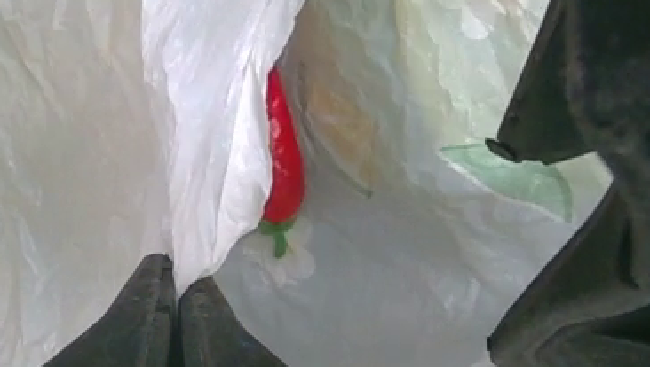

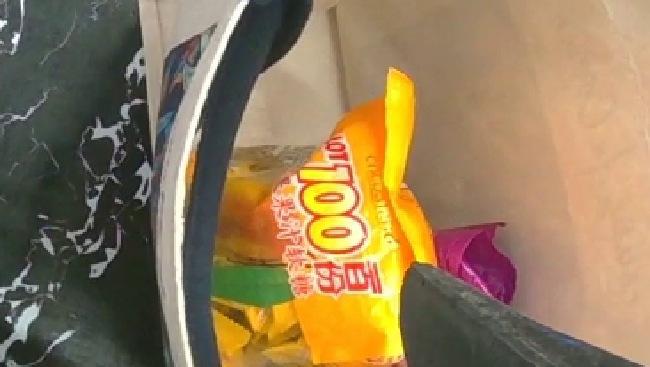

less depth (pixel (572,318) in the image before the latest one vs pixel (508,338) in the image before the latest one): pixel (572,318) in the image before the latest one
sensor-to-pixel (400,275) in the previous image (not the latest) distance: 39.0 centimetres
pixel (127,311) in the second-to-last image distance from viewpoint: 10.9 centimetres
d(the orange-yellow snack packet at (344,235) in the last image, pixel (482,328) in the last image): 22.4 centimetres
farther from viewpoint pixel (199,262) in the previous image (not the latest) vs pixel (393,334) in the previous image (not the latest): pixel (393,334) in the previous image (not the latest)
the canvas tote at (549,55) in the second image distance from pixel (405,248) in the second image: 11.1 centimetres
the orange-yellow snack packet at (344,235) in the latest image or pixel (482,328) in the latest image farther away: the orange-yellow snack packet at (344,235) in the latest image
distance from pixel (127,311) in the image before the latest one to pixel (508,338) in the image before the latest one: 7.6 centimetres
